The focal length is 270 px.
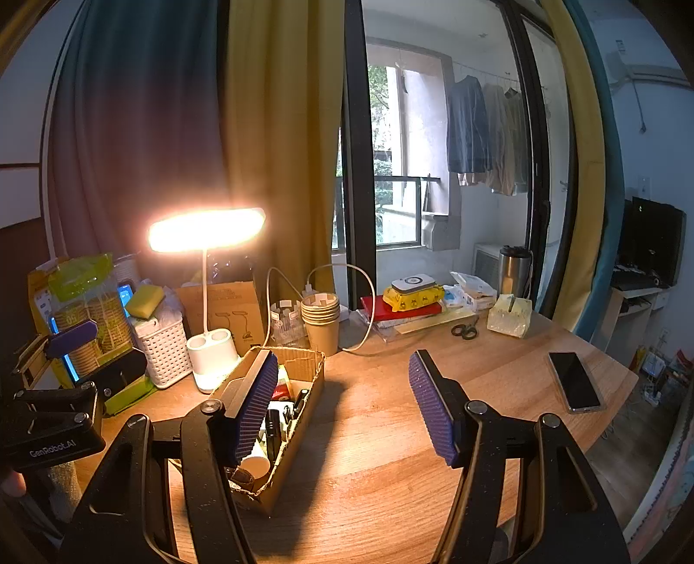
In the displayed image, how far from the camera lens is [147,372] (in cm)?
38.2

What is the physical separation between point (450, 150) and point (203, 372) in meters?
1.923

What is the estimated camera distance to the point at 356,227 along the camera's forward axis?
735mm

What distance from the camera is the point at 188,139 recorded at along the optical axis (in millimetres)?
414

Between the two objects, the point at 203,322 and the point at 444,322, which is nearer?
the point at 203,322

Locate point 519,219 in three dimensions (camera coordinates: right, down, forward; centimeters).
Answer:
(166.4, -60.3, 214.5)

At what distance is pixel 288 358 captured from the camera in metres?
0.436

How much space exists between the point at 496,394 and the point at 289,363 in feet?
1.174

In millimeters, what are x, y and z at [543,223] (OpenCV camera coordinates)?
(874, -261, 936)

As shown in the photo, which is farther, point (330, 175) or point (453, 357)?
point (330, 175)

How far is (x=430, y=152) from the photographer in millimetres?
2208

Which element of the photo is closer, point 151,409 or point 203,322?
point 151,409

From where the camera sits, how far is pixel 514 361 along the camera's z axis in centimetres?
43.6

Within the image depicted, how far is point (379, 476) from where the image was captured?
264 millimetres

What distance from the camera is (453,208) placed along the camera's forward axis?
2331 millimetres

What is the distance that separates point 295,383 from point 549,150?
1322 mm

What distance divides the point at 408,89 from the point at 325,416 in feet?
8.823
